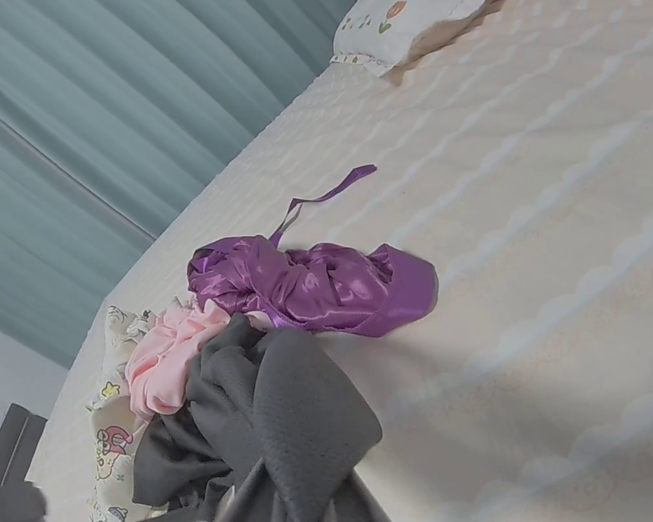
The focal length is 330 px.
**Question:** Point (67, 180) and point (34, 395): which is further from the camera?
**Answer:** point (34, 395)

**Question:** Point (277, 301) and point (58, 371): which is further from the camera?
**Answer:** point (58, 371)

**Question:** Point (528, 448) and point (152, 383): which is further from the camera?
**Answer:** point (152, 383)

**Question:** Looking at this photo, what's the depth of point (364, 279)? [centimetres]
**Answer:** 25.3

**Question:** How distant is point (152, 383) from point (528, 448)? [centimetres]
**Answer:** 29.1

